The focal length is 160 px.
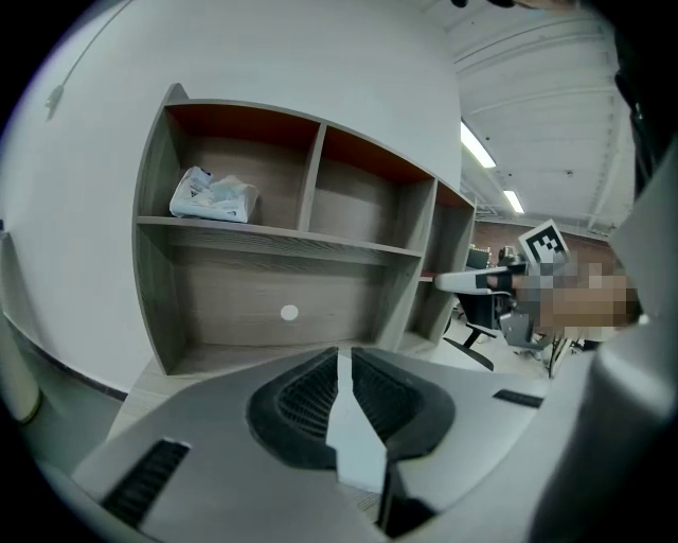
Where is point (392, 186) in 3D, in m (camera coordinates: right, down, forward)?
(0.161, -0.269, 0.460)

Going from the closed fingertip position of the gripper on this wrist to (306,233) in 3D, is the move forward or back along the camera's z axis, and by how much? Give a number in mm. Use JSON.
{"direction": "forward", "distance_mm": 161}

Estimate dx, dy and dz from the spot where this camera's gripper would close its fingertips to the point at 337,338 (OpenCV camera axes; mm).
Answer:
(-22, 180, 414)

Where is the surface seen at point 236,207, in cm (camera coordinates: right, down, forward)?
(-18.8, -11.4, 24.7)

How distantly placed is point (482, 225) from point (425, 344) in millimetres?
5111

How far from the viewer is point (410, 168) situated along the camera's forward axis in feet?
1.114

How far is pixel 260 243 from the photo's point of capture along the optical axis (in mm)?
349

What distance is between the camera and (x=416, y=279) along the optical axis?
41.1cm

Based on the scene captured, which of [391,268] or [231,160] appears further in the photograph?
[391,268]

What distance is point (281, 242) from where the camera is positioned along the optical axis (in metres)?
0.367

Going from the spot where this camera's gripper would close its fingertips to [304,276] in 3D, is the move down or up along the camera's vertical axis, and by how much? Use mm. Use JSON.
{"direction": "up", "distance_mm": 39}

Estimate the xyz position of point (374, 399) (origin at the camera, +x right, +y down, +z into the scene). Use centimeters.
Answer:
(1.8, 7.2, 7.5)

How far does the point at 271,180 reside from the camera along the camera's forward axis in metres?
0.334

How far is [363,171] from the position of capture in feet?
1.356

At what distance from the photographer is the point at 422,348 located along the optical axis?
21.25 inches

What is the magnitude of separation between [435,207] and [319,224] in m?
0.470

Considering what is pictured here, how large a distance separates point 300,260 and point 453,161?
30.48 inches

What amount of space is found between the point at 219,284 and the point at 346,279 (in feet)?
1.146

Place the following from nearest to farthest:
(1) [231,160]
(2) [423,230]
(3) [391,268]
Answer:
(1) [231,160] < (2) [423,230] < (3) [391,268]

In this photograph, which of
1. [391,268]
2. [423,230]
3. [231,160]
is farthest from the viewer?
[391,268]

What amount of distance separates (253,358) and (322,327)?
223mm

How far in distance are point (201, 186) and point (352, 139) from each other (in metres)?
0.301

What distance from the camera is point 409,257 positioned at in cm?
43.5

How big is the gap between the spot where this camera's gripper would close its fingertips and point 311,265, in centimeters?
33.7

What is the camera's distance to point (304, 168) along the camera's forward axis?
332 mm

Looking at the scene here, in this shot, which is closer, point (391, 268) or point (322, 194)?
point (322, 194)

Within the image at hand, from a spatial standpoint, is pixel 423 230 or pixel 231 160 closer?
pixel 231 160
